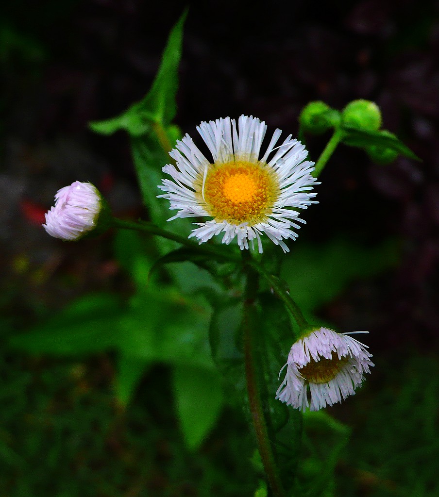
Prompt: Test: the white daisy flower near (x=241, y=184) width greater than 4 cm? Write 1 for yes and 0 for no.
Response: 0

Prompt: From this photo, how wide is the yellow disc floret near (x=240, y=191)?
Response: 1.0 cm

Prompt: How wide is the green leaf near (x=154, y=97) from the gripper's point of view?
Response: 0.5 cm

